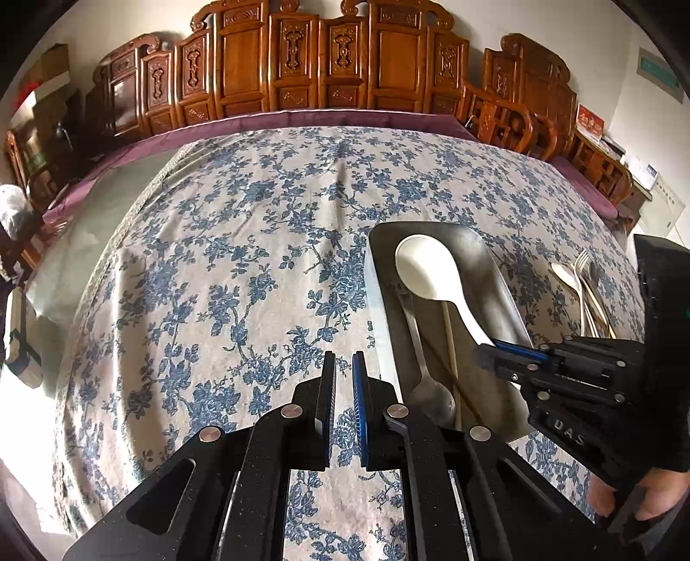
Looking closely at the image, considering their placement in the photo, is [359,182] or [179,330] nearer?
[179,330]

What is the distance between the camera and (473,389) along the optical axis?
0.674 feet

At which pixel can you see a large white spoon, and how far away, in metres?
[425,268], 0.223 metres

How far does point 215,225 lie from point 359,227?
0.187 meters

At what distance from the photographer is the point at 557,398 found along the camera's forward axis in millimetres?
99

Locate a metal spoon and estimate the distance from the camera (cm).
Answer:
(425, 380), 20.6 cm

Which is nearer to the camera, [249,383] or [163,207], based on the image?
[249,383]

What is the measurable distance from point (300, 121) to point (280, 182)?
663 millimetres

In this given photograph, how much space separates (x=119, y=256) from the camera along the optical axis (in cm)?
27.0

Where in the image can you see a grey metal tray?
(380, 276)

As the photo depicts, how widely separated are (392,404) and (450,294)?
0.146m

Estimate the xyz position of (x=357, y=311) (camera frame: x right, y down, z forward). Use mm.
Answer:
(12, 16, 248)

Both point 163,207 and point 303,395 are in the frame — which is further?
point 163,207

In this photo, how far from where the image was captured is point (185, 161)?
42.9 cm

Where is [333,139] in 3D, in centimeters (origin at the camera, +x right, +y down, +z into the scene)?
(-2.4, -31.6, 47.7)

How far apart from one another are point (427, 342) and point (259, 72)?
4.130 ft

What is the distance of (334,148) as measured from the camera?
0.447 meters

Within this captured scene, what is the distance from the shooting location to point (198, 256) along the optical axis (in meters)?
0.280

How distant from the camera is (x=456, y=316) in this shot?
24.7 centimetres

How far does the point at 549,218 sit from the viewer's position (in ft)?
1.234

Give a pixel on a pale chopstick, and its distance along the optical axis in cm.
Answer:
(451, 341), 23.1 cm
